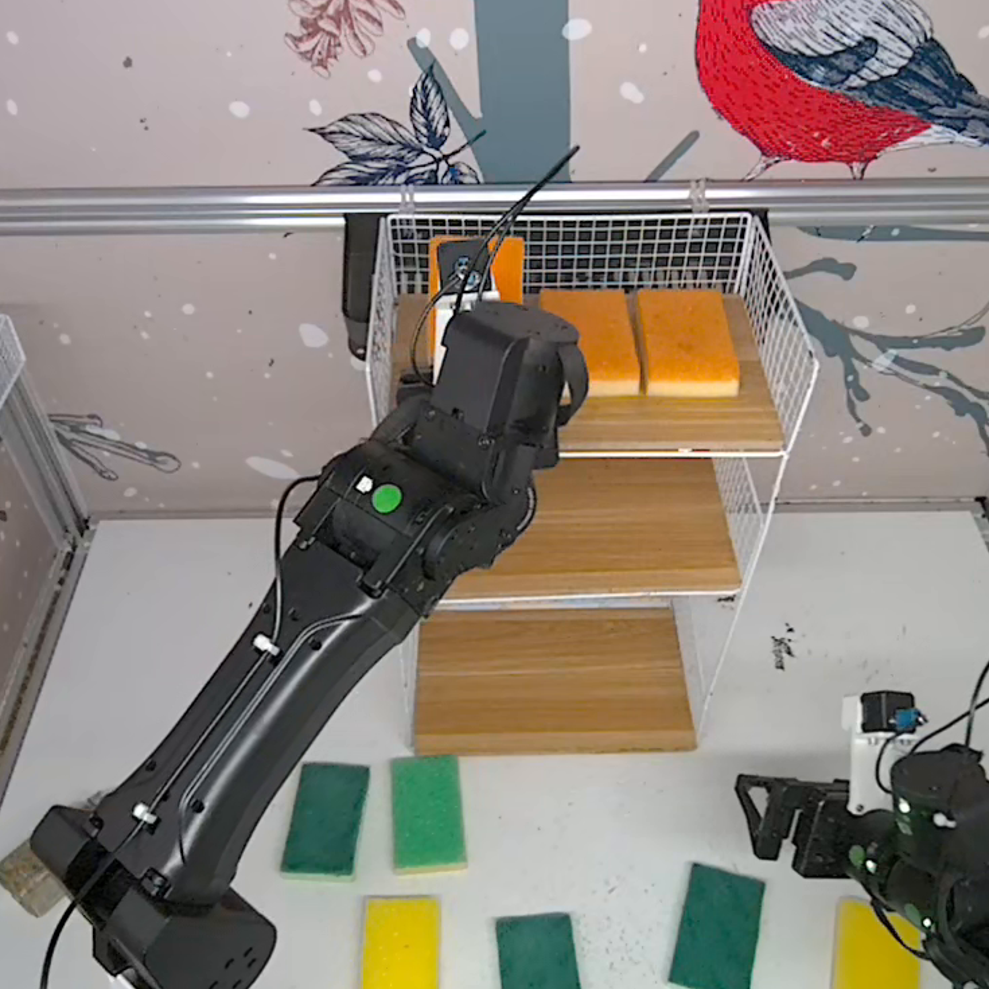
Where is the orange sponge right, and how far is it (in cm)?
(688, 347), 74.5 cm
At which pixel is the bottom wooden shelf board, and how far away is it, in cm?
(489, 682), 105.9 cm
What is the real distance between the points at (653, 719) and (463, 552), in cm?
58.7
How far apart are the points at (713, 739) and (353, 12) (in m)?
0.763
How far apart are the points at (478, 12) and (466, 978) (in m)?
0.849
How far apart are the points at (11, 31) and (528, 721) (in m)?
0.790
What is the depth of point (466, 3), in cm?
84.5
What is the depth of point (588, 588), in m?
0.838
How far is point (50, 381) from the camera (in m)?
1.116
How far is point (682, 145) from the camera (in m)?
0.944
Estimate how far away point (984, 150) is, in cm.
93.4
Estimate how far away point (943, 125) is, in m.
0.920
